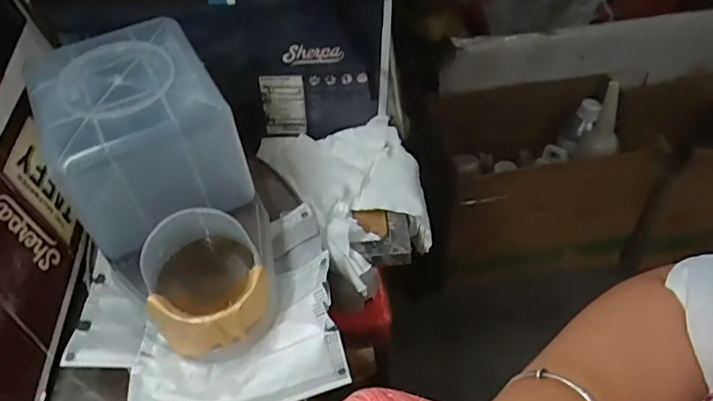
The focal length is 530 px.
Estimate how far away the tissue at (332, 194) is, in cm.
56.8
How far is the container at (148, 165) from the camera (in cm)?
44.3
